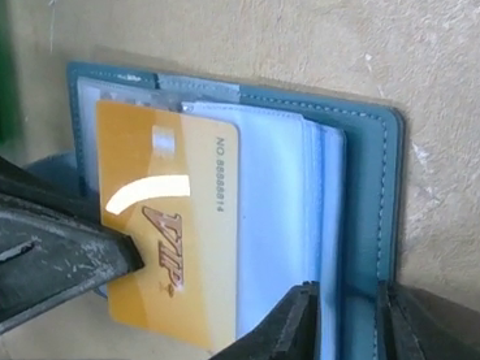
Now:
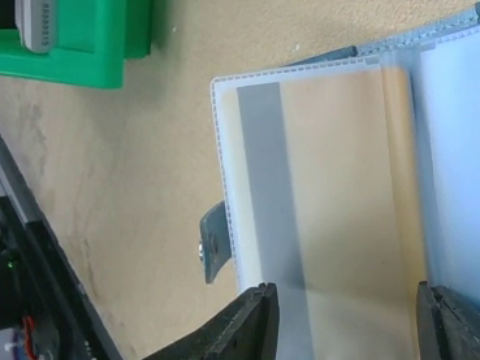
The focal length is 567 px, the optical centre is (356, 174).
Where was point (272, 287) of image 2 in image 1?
moved
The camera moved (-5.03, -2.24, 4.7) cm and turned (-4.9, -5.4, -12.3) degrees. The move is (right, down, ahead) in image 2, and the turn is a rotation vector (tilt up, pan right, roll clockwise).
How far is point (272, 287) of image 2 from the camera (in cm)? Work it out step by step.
In image 1: it moved, so can't triangulate
Depth: about 14.7 cm
